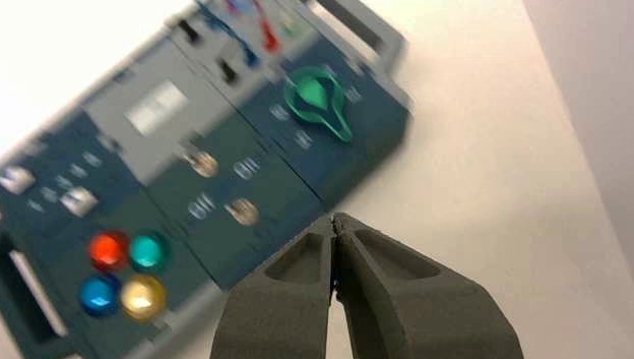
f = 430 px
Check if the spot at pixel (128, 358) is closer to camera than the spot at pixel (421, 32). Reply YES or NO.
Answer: YES
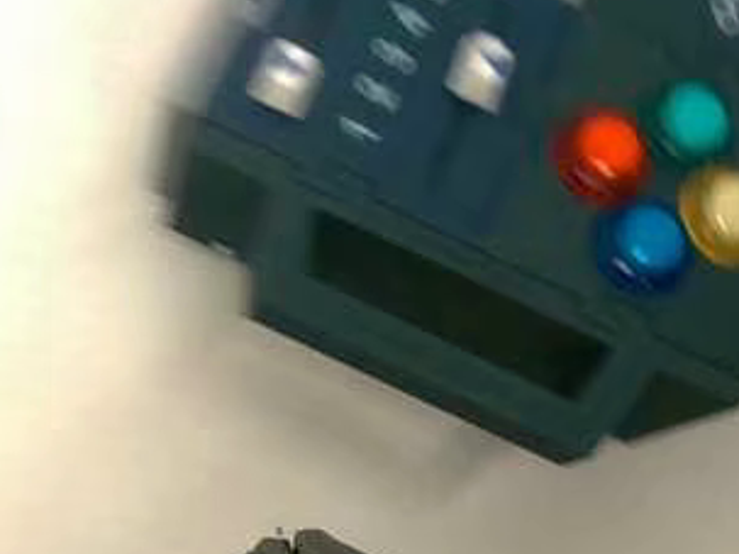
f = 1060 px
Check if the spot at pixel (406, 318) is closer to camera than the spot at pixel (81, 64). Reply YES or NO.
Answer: YES
